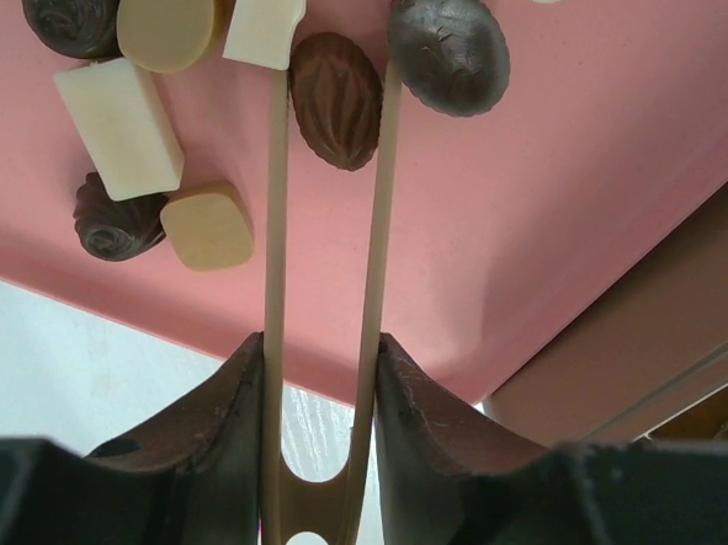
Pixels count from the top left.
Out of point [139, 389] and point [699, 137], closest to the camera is point [699, 137].
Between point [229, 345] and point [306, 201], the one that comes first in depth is point [306, 201].
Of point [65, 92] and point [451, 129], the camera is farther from point [451, 129].
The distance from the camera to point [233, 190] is 0.161m.
